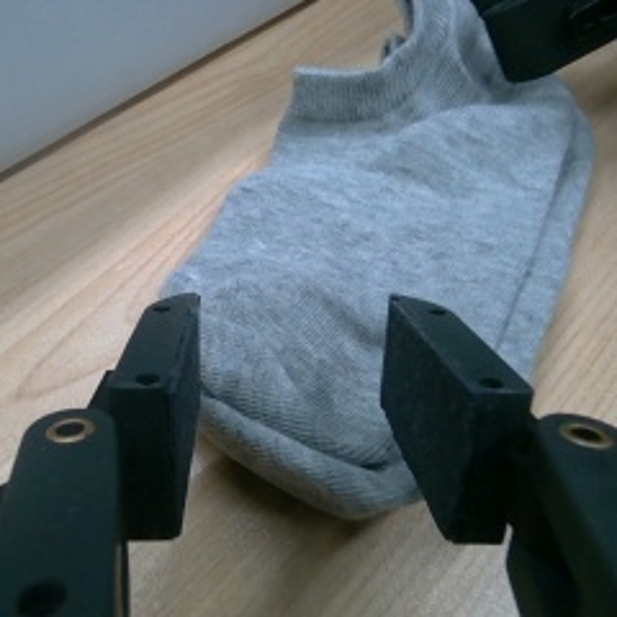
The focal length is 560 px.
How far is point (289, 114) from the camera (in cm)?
17.1
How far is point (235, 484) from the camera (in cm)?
11.3
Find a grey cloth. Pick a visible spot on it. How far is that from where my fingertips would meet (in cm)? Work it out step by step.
Where the fingertips would meet: pixel (286, 346), depth ~ 11.4 cm
Grey cloth: pixel (415, 194), depth ~ 15.0 cm
Ahead = object depth - fingertip depth = 15.0 - 11.4 = 3.6 cm
Right of the fingertips ~ 3.8 cm
Down from the fingertips ~ -3.9 cm
Total distance = sqrt(ahead**2 + right**2 + down**2) = sqrt(3.6**2 + 3.8**2 + (-3.9)**2) = 6.5 cm
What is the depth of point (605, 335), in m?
0.14
